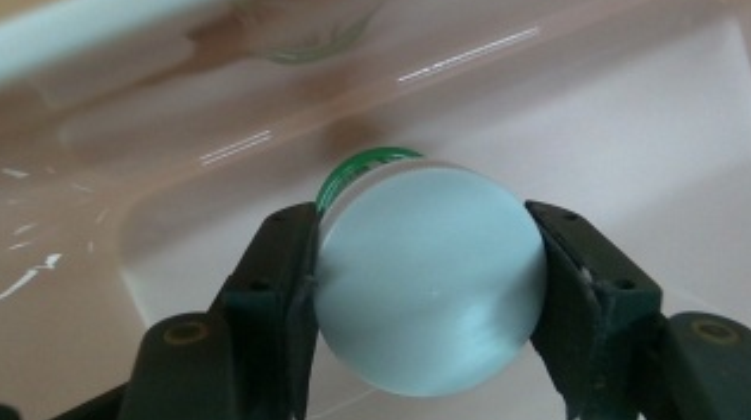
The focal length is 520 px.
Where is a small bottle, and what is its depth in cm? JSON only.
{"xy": [431, 255], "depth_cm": 8.7}
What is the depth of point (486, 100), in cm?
15.4
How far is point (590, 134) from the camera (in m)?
0.158
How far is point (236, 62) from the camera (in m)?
0.146
